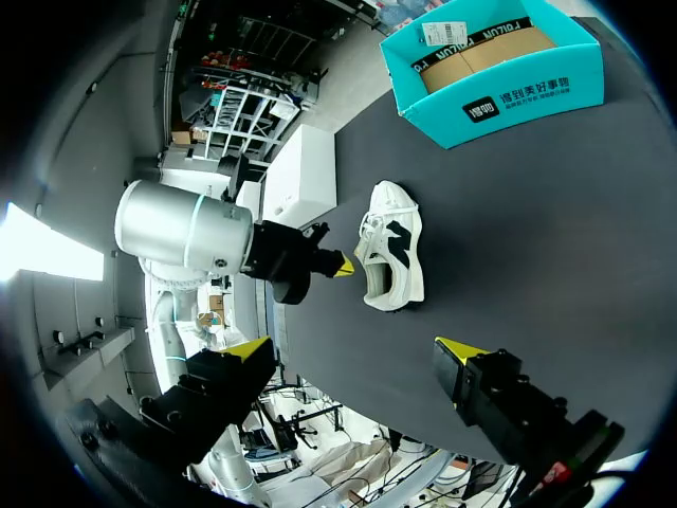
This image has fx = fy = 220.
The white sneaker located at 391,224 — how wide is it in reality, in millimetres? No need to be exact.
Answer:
126 millimeters
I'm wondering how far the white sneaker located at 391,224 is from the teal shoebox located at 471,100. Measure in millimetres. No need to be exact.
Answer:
289 millimeters
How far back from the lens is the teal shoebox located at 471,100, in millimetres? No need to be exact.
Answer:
248 millimeters
